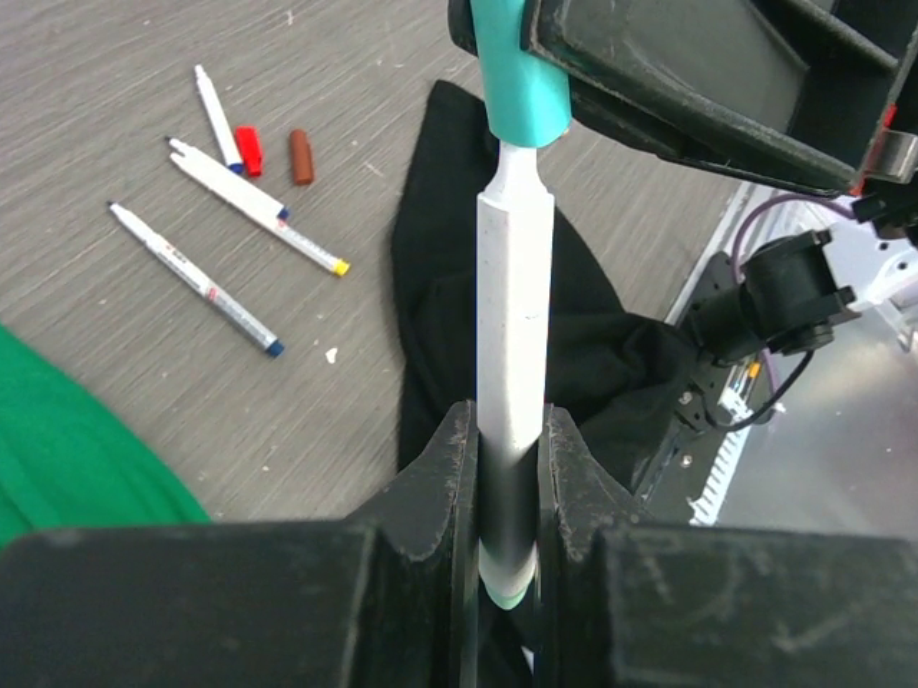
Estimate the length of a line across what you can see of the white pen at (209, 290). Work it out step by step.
Physical span ≈ 13.1 cm
Opposite edges: (108, 202), (280, 352)
Span in pixels = √((280 - 108)² + (352 - 202)²) = 228 px
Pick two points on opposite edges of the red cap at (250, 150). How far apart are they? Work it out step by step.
Physical span ≈ 3.5 cm
Opposite edges: (244, 126), (256, 175)
Span in pixels = √((256 - 244)² + (175 - 126)²) = 50 px
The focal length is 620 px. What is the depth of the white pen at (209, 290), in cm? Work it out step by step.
Distance = focal length × physical span / span in pixels = 620 × 13.1 / 228 = 35.6 cm
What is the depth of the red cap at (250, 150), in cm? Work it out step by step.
Distance = focal length × physical span / span in pixels = 620 × 3.5 / 50 = 43.4 cm
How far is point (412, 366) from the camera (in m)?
0.418
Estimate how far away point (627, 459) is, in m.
0.382
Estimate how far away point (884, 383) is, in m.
0.715
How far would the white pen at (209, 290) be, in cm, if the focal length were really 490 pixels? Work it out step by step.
Distance = focal length × physical span / span in pixels = 490 × 13.1 / 228 = 28.2 cm
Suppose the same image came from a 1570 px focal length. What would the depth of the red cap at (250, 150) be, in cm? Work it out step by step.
Distance = focal length × physical span / span in pixels = 1570 × 3.5 / 50 = 109.9 cm
